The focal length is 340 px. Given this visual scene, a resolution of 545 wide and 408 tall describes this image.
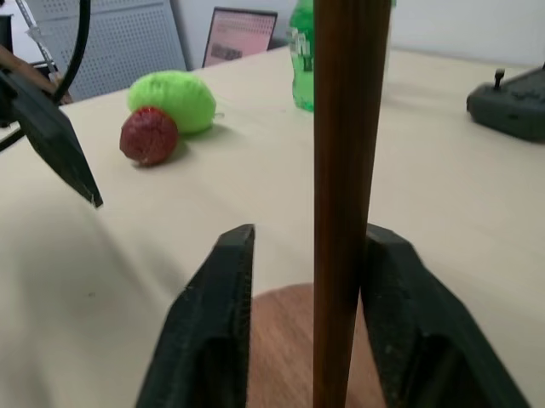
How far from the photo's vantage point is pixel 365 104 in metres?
0.063

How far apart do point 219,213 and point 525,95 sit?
0.316 meters

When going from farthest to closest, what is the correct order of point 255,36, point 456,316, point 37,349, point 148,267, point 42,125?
point 255,36 > point 148,267 > point 37,349 > point 42,125 > point 456,316

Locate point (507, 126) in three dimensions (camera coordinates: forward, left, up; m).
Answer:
(0.331, -0.237, 0.077)

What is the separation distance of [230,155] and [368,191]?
0.991 feet

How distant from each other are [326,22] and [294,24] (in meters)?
0.376

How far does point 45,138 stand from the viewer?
0.433 feet

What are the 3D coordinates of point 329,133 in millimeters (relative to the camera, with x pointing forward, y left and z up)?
(66, -12, 14)

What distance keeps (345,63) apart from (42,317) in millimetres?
232

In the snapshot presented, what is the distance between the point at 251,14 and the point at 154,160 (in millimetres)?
785

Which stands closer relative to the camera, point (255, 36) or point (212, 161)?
point (212, 161)

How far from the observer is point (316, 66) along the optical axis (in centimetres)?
6.2

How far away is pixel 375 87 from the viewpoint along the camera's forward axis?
6.2cm

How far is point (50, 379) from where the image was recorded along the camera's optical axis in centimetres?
17.2

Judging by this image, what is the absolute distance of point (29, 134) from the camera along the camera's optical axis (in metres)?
0.145

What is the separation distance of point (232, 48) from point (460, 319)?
1.107 m

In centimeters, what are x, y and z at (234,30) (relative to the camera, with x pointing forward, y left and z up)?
(102.8, 11.0, 53.5)

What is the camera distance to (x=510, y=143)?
1.094ft

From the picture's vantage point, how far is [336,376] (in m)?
0.102

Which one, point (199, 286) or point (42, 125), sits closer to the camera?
point (199, 286)

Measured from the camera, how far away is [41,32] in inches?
47.01

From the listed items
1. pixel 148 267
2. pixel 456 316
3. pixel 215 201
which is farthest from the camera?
pixel 215 201
